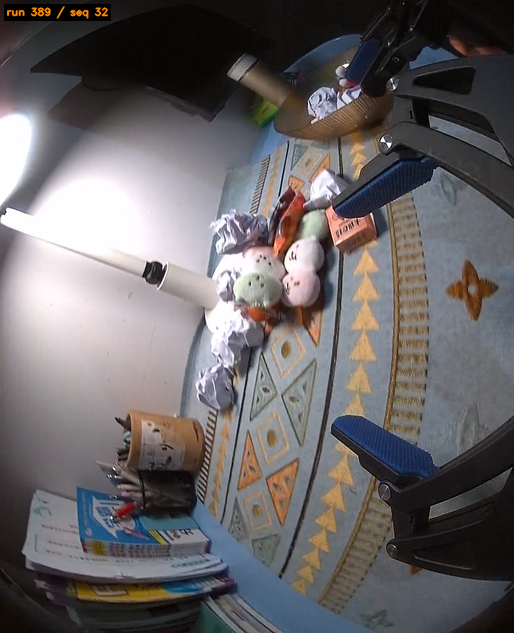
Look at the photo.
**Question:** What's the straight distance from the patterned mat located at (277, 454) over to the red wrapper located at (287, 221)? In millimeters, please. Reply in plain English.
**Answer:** From the patterned mat located at (277, 454) to the red wrapper located at (287, 221) it is 248 mm.

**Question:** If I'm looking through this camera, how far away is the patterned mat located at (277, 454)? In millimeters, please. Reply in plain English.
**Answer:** In this image, the depth of the patterned mat located at (277, 454) is roughly 230 mm.

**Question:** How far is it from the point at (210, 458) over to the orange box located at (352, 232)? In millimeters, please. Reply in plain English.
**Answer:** The point at (210, 458) and the orange box located at (352, 232) sit about 357 mm from each other.

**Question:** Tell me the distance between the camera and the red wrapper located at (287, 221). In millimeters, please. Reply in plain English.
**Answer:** The red wrapper located at (287, 221) is at a depth of 242 mm.

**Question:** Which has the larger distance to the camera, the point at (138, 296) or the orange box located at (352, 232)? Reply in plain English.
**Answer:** Checking the point at (138, 296) against the orange box located at (352, 232), the farther from the camera turns out to be the point at (138, 296).

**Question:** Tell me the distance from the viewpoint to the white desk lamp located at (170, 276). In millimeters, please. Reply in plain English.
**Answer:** From the lens, the white desk lamp located at (170, 276) is about 343 mm away.

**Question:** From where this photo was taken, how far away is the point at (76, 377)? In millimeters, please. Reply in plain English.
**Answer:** From the viewpoint of this photo, the point at (76, 377) is 306 mm away.

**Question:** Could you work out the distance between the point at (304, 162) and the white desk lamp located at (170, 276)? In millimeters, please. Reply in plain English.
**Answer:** The vector from the point at (304, 162) to the white desk lamp located at (170, 276) has a length of 290 mm.

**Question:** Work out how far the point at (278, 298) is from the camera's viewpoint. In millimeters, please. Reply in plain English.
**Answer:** The camera depth at the point at (278, 298) is 248 mm.

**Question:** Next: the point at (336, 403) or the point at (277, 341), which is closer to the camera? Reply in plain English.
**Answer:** When the point at (336, 403) and the point at (277, 341) are compared by distance to the camera, the closer is the point at (336, 403).

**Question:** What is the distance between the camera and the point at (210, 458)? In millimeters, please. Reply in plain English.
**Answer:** The point at (210, 458) lies at roughly 323 mm from the camera.

